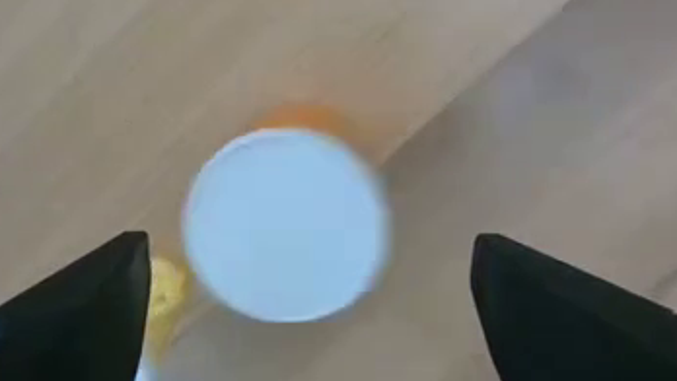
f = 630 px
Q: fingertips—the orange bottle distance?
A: 3.4 cm.
